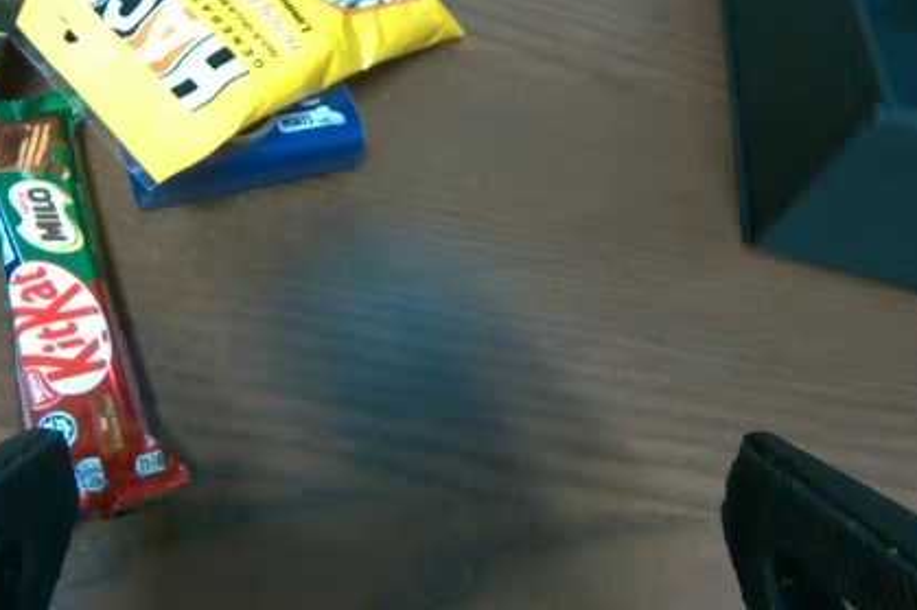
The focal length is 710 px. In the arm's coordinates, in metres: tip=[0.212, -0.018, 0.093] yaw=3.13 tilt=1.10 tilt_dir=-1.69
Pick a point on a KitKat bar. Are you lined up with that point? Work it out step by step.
KitKat bar: at (75, 379)
Where the gripper would land if it went straight down: (302, 593)
Offset right in the picture ≈ -0.063 m
Offset up in the picture ≈ 0.042 m
Picture right, in the arm's axes = (cos(yaw), sin(yaw)) = (cos(3.13), sin(3.13)) = (-1.000, 0.012)
Picture up, in the arm's axes = (-sin(yaw), cos(yaw)) = (-0.012, -1.000)
Move = offset right × picture right + offset up × picture up = -0.063 × (-1.000, 0.012) + 0.042 × (-0.012, -1.000) = (0.062, -0.043) m
New position = tip + move = (0.212, -0.018) + (0.062, -0.043) = (0.274, -0.061) m
Distance to move = √(0.062² + (-0.043)²) = 0.075 m
Lined up (within 0.02 m)? 0.075 ≥ 0.02, so no
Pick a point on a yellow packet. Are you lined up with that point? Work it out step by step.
Yellow packet: at (217, 1)
Where the gripper would land if it went straight down: (302, 593)
Offset right in the picture ≈ -0.046 m
Offset up in the picture ≈ 0.152 m
Picture right, in the arm's axes = (cos(yaw), sin(yaw)) = (cos(3.13), sin(3.13)) = (-1.000, 0.012)
Picture up, in the arm's axes = (-sin(yaw), cos(yaw)) = (-0.012, -1.000)
Move = offset right × picture right + offset up × picture up = -0.046 × (-1.000, 0.012) + 0.152 × (-0.012, -1.000) = (0.044, -0.153) m
New position = tip + move = (0.212, -0.018) + (0.044, -0.153) = (0.256, -0.171) m
Distance to move = √(0.044² + (-0.153)²) = 0.159 m
Lined up (within 0.02 m)? 0.159 ≥ 0.02, so no
